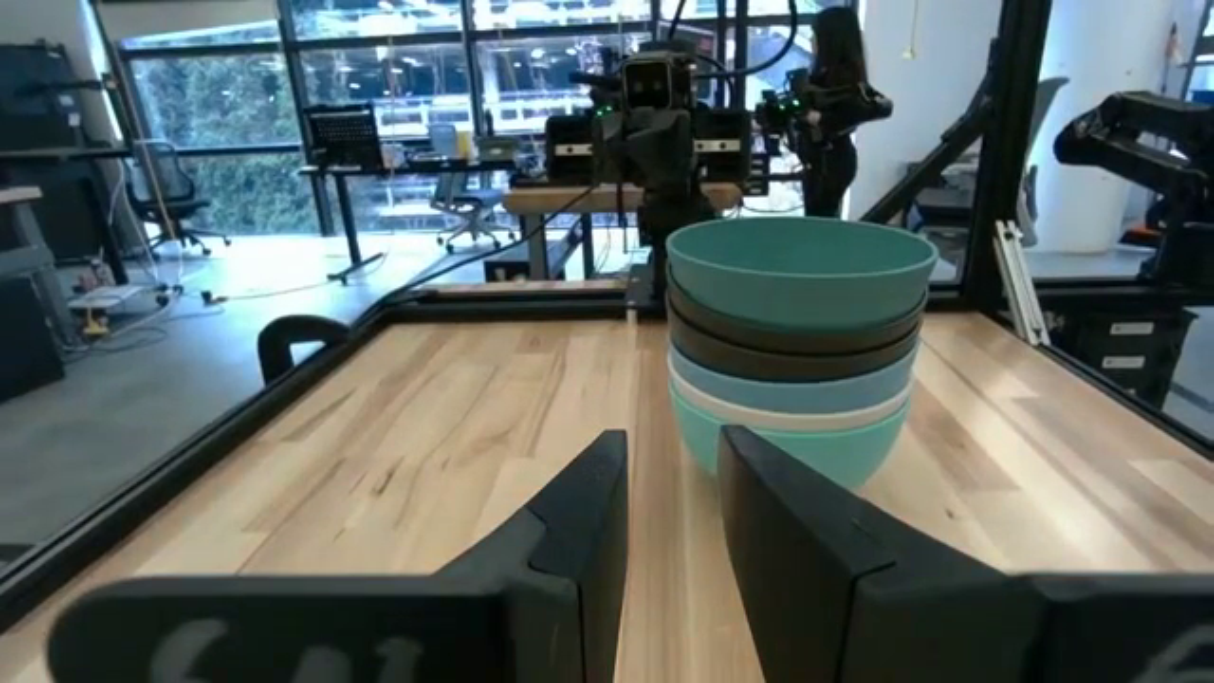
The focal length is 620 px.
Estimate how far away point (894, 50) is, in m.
3.963
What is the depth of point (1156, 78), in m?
3.788
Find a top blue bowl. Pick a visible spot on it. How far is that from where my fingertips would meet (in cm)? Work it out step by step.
Where the fingertips would meet: at (670, 455), depth ≈ 11.0 cm
Top blue bowl: at (793, 293), depth ≈ 29.7 cm
Ahead = object depth - fingertip depth = 29.7 - 11.0 = 18.7 cm
Right of the fingertips ≈ 7.7 cm
Down from the fingertips ≈ -4.5 cm
Straight-line distance = sqrt(ahead^2 + right^2 + down^2) = sqrt(18.7^2 + 7.7^2 + (-4.5)^2) = 20.7 cm
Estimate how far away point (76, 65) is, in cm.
359.1
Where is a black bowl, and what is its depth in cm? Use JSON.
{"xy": [735, 331], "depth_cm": 32.1}
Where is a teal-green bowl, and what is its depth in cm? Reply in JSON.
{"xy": [845, 454], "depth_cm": 33.1}
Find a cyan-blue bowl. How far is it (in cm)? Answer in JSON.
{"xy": [858, 391], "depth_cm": 31.9}
